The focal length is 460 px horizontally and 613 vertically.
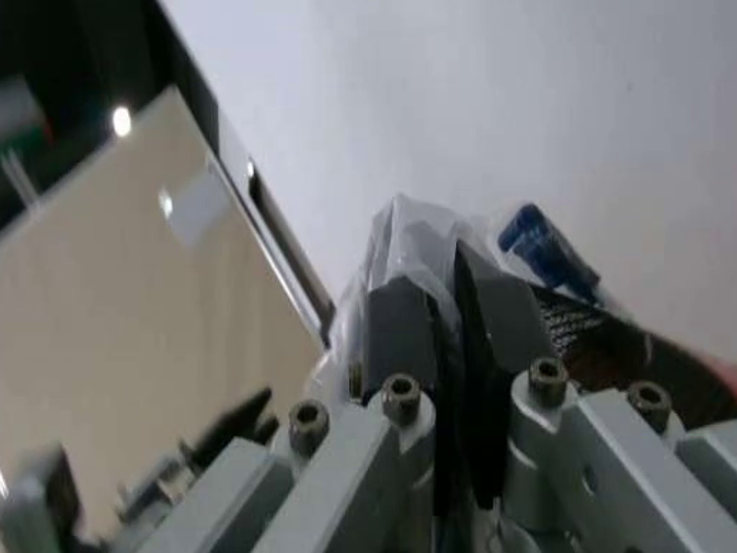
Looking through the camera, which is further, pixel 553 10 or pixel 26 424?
pixel 26 424

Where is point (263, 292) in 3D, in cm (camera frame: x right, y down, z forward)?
(-51.0, 5.9, 227.2)

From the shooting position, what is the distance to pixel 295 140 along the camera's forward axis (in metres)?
0.857

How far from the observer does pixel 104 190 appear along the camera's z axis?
229.3 centimetres

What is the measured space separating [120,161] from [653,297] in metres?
2.474

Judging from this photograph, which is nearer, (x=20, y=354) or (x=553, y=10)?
(x=553, y=10)

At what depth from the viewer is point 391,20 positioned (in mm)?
548

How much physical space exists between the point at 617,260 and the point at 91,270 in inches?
91.69

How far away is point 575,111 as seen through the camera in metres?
0.408

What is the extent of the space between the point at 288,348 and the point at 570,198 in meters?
1.898

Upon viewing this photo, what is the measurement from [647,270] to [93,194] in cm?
247.1

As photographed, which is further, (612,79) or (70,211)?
(70,211)

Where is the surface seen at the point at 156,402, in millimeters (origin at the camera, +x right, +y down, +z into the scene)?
(-944, 421, 2098)

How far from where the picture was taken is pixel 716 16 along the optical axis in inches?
11.78

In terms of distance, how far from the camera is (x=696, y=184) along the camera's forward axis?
350 millimetres

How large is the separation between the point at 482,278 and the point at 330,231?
0.787 metres

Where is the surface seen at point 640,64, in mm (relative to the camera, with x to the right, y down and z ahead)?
(212, -124, 349)

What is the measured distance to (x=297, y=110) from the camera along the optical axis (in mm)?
811

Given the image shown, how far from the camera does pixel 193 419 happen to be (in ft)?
6.897

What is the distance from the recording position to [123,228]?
2.257 meters

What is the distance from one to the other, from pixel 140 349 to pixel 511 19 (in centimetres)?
211.9

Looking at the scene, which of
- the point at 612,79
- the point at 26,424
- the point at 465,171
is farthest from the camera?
the point at 26,424

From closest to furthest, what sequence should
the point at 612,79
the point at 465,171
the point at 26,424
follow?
the point at 612,79, the point at 465,171, the point at 26,424
